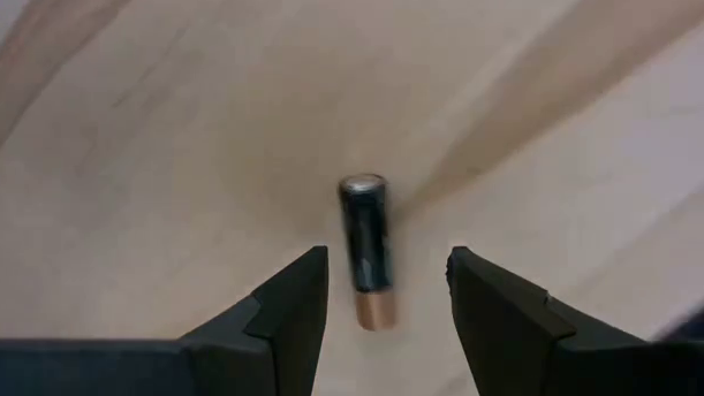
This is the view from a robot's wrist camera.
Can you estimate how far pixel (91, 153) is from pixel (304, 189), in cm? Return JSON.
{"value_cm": 6.0}
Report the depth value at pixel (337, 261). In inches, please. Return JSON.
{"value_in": 5.0}
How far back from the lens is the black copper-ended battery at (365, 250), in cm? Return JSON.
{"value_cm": 12.1}
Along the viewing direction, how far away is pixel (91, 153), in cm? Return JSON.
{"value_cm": 10.4}
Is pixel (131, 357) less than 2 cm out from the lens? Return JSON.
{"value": false}
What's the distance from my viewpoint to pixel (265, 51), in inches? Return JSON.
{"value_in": 3.9}
